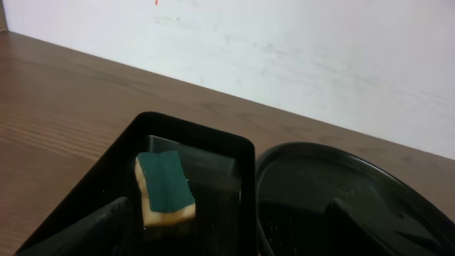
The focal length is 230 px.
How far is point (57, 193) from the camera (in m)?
0.253
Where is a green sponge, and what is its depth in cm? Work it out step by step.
Position in the image: (171, 198)
Edges: (145, 185), (184, 175)
Apparent size = √((184 − 145)² + (185 − 175)²) = 40 px
Physical size ≈ 4.6 cm
Distance = focal length × physical size ÷ apparent size = 230 × 4.6 ÷ 40 = 26.4 cm
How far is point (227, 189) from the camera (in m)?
0.328
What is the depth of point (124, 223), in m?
0.090
